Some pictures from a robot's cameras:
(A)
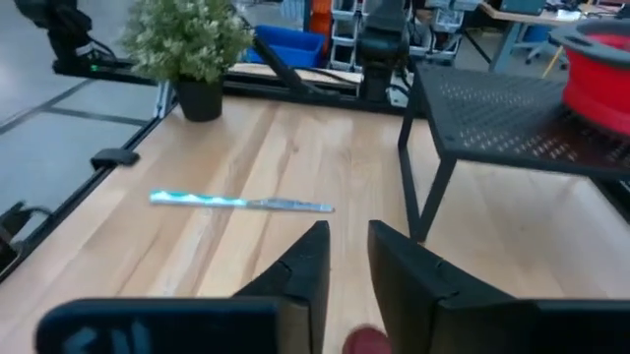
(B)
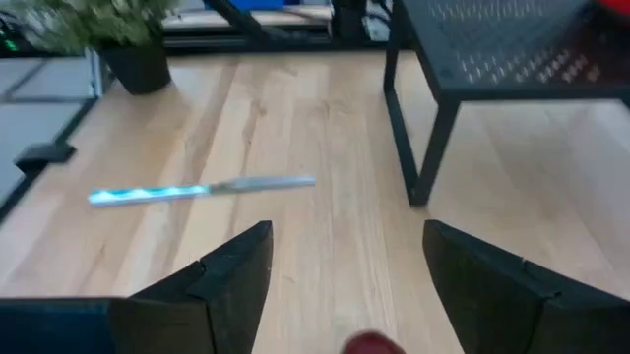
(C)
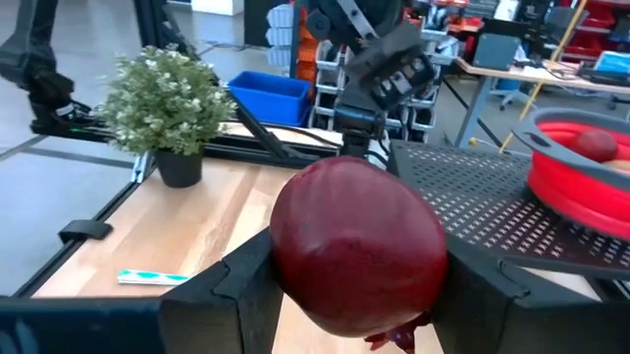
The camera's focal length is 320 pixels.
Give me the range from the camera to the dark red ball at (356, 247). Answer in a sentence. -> The dark red ball at (356, 247) is at a depth of 2.7 inches.
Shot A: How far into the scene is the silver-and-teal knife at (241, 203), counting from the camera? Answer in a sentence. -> The picture puts the silver-and-teal knife at (241, 203) at a depth of 15.9 inches.
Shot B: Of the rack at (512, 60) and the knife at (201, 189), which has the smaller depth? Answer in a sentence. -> Of the rack at (512, 60) and the knife at (201, 189), the shallower in depth is the rack.
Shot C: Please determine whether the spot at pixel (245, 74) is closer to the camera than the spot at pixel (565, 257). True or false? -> false
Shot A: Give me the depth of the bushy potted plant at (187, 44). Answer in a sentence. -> The bushy potted plant at (187, 44) is at a depth of 16.5 inches.
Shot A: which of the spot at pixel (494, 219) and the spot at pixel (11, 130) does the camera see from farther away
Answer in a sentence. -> Comparing the spot at pixel (11, 130) and the spot at pixel (494, 219), the more distant object is the spot at pixel (11, 130).
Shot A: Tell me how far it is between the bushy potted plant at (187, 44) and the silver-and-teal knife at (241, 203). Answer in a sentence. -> Measured in 3D, the distance from the bushy potted plant at (187, 44) to the silver-and-teal knife at (241, 203) is 8.8 inches.
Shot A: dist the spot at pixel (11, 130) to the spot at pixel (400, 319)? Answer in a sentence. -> Measured point to point, the spot at pixel (11, 130) and the spot at pixel (400, 319) are 103.3 inches apart.
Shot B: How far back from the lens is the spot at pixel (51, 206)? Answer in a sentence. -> Measured from the camera, the spot at pixel (51, 206) is 12.8 inches away.
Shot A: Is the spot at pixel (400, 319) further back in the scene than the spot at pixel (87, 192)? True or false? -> false
